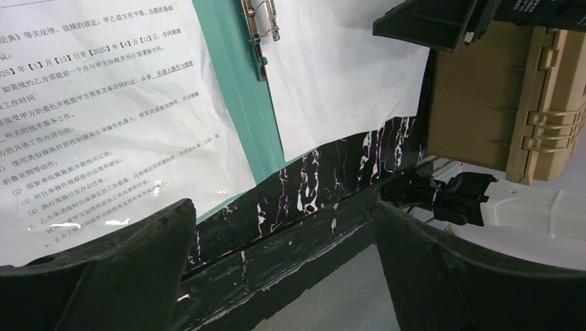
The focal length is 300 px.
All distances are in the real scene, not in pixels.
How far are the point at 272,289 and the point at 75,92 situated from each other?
313 millimetres

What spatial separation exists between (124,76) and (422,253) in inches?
9.19

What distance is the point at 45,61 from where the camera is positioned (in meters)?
0.19

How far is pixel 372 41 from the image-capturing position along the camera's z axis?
1.383ft

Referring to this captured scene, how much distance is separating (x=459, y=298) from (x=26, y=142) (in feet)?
0.83

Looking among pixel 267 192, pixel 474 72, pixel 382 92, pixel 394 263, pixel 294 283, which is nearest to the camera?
pixel 394 263

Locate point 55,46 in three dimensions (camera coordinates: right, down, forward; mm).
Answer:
(-154, -81, 195)

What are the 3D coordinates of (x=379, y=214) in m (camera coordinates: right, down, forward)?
(0.043, 0.022, 0.139)

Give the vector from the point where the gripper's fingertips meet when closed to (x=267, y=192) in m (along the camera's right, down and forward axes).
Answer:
(-0.022, 0.010, 0.203)

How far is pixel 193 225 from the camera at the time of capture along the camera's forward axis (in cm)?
14.7

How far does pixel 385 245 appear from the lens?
12.9 cm

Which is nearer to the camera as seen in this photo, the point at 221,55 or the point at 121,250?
the point at 121,250

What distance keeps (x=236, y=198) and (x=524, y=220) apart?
421 mm

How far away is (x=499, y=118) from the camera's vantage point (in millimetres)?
489

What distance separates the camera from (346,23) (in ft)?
1.24

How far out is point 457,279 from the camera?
0.07 metres

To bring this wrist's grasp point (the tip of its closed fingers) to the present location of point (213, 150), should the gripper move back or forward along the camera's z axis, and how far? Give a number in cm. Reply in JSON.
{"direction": "forward", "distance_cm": 14.0}

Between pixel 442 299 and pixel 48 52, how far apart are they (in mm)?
255

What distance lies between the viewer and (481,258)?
0.07 m

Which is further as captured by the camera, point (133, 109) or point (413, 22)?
point (413, 22)

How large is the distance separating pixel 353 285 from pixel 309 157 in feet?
0.96

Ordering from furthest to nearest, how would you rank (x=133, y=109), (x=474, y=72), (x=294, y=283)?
(x=474, y=72), (x=294, y=283), (x=133, y=109)

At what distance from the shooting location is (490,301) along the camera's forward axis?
63 mm

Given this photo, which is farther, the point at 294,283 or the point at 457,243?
the point at 294,283

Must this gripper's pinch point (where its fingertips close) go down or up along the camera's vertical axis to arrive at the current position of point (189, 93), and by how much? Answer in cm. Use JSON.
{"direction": "up", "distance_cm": 8.4}

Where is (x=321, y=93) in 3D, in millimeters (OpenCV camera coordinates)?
(43, -94, 373)

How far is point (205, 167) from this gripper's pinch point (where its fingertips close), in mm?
160
